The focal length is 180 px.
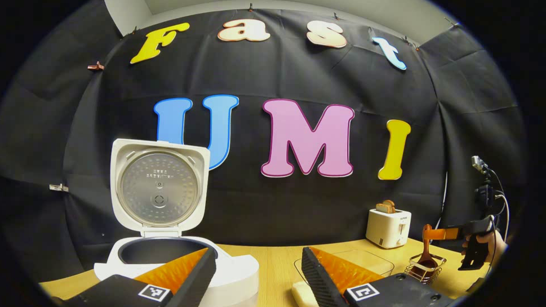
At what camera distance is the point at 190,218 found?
15.47 inches

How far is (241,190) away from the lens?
61.2 centimetres

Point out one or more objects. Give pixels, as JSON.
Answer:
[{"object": "open white rice cooker", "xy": [229, 301]}]

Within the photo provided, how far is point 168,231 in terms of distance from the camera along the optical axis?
0.345 metres

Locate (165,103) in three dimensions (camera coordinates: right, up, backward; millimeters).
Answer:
(-409, 232, -593)

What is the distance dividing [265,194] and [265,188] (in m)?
0.026

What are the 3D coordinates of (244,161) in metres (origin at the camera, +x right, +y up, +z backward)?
(-0.096, -0.030, -0.612)

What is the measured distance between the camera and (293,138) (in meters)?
0.622

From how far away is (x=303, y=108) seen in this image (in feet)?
2.084

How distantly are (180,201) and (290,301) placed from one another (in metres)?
0.389

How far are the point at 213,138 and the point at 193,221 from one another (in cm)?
32.9

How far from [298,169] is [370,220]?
0.424 meters

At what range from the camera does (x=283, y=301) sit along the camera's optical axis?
11.26 inches

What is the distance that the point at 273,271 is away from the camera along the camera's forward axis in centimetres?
44.5

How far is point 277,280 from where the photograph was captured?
39.1 centimetres
